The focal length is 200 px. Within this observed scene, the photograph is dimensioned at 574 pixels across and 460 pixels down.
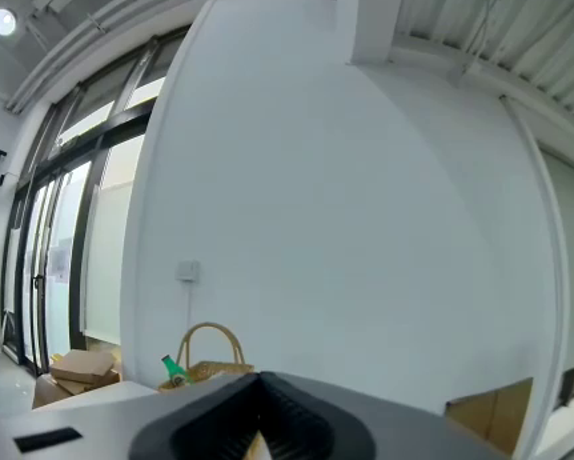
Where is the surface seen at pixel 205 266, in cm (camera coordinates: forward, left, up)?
(74.3, 32.2, -13.7)

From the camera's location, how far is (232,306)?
689mm

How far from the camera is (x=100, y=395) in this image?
381mm

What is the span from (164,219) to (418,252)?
1065mm

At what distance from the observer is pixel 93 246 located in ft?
3.911

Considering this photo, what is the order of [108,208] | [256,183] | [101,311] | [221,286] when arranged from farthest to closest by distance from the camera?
[108,208], [101,311], [256,183], [221,286]

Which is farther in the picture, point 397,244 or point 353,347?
point 397,244

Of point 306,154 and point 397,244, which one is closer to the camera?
point 397,244

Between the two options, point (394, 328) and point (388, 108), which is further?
point (388, 108)

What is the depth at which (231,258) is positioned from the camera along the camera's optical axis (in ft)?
2.445

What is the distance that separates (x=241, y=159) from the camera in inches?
34.21

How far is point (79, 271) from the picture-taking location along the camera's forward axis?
1.096 m

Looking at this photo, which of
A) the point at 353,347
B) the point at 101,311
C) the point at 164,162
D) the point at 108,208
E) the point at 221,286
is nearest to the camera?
the point at 353,347

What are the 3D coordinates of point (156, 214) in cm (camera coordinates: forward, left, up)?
(82.9, 60.1, 9.5)

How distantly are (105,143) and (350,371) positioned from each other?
249.7cm

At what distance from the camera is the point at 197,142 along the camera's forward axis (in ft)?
3.027

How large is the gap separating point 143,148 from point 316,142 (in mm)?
908

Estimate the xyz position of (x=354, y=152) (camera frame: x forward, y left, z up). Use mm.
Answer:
(841, -287, 330)

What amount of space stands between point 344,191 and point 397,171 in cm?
25.7

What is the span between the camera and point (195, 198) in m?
0.834

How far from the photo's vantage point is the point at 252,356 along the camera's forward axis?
2.055 ft

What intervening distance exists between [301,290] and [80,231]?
6.072 feet

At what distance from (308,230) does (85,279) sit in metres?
1.765
